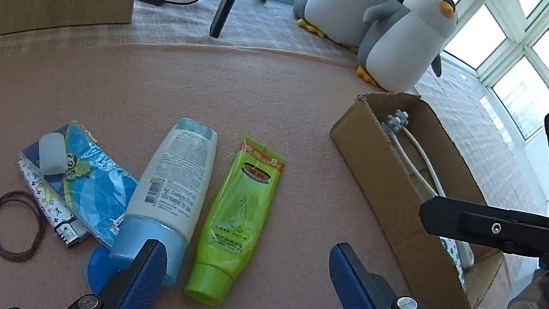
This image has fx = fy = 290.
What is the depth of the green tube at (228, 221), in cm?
22.1
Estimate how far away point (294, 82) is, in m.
0.358
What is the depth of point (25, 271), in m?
0.145
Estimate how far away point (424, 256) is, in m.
0.234
